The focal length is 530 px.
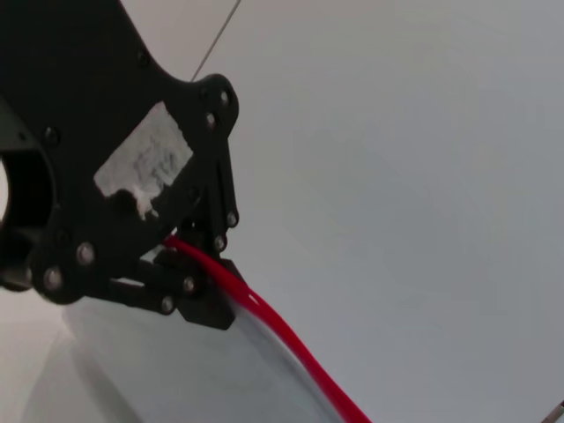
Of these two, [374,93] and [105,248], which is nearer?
[105,248]

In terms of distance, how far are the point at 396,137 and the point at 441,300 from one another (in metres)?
0.111

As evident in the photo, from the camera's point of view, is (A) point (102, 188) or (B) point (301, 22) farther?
(B) point (301, 22)

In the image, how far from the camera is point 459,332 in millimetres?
328

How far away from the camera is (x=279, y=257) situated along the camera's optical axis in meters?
0.382

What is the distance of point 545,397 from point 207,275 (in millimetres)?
244

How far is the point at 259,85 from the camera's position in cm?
41.0

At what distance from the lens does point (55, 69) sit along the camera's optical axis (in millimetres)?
105

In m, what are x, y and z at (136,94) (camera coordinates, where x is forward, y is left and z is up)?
(0.120, 0.034, 0.026)

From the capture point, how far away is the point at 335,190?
0.372 meters

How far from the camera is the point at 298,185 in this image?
0.384m

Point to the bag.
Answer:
(177, 371)

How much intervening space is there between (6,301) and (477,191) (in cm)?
28.2

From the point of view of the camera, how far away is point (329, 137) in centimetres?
38.0

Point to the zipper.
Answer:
(291, 338)

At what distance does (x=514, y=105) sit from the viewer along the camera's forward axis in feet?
1.091

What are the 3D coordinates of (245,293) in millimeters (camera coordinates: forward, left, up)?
(151, 12, -23)

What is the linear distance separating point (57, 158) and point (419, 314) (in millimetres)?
276
